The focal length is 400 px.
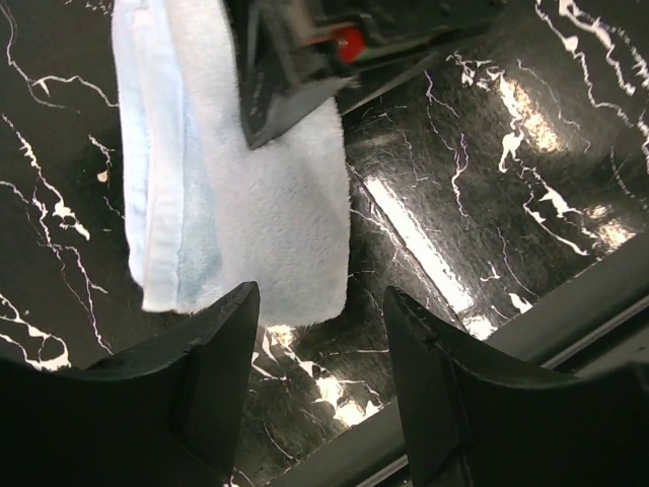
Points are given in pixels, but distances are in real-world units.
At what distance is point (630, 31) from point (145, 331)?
0.301 m

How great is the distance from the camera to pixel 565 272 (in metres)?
0.210

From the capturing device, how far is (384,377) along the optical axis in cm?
22.0

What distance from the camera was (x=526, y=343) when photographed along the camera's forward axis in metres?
0.215

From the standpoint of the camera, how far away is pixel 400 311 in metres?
0.124

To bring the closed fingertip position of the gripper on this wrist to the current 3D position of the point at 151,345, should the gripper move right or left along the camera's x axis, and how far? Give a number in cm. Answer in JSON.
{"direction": "left", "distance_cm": 3.7}

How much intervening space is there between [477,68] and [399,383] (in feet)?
0.542

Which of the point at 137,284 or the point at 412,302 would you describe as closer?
the point at 412,302

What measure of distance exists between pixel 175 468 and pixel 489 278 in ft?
0.599

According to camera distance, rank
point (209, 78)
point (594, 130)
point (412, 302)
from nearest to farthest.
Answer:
1. point (412, 302)
2. point (209, 78)
3. point (594, 130)

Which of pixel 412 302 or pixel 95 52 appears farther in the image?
pixel 95 52

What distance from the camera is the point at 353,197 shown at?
0.211 m

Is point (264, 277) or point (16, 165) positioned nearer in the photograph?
point (264, 277)

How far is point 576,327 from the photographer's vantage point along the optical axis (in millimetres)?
213

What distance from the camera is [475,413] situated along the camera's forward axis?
0.064 metres

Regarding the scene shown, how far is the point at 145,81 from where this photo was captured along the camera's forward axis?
18.6 cm

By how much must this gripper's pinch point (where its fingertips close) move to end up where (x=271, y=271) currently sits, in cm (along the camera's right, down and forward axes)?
(-2.2, -0.9, 2.5)

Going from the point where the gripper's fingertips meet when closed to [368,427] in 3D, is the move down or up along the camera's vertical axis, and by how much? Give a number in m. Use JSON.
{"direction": "down", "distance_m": 0.083}

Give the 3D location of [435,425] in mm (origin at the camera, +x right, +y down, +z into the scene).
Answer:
(24, 39, 85)

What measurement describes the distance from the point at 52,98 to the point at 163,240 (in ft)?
0.344

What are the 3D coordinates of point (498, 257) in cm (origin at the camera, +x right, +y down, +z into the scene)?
(9.2, 0.5, 21.1)

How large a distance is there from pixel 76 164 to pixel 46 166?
0.018 m

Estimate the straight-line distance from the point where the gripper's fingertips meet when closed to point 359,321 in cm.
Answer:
7.4

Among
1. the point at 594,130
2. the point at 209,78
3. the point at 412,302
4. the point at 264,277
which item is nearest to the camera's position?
the point at 412,302

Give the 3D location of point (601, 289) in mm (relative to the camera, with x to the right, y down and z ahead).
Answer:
(148, 23, 210)

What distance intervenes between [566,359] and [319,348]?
0.444 feet

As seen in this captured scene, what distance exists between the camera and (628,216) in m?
0.206
